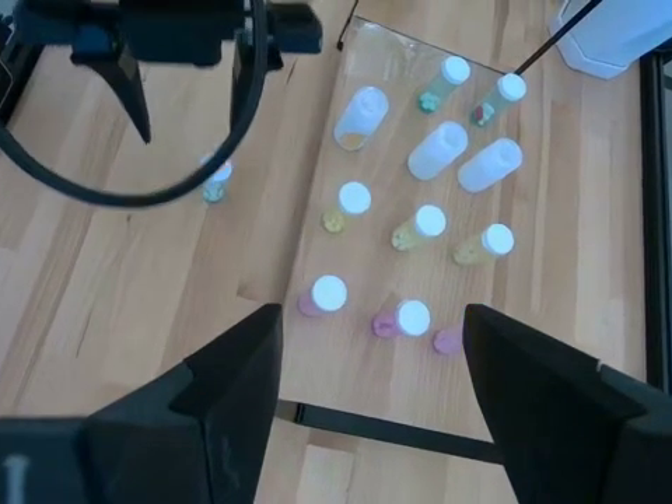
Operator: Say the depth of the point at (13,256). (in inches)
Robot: approx. 14.8 in
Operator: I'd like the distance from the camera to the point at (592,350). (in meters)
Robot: approx. 0.518 m
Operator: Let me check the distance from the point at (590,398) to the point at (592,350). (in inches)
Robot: approx. 20.8 in
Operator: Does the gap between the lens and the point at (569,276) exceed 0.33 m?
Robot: yes
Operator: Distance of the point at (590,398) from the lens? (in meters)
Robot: approx. 0.065 m
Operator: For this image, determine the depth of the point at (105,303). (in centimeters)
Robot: approx. 38.6 cm
